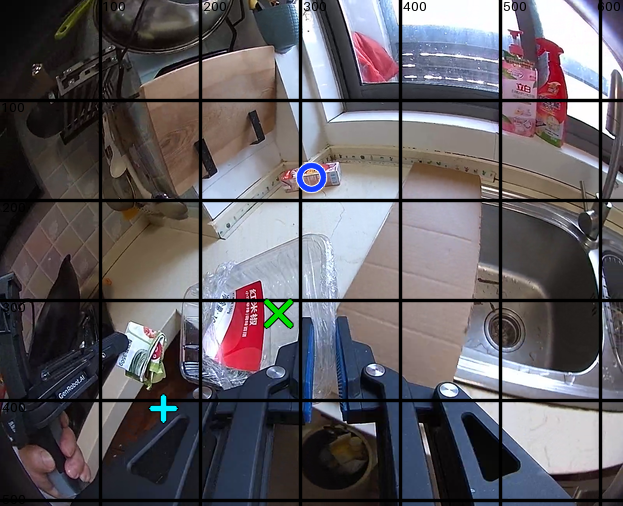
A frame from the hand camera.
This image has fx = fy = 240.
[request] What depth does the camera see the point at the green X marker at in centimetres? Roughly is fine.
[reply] 15 cm.
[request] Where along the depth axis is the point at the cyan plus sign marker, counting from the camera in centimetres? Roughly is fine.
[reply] 43 cm.
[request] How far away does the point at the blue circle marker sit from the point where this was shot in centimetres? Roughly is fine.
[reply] 54 cm.
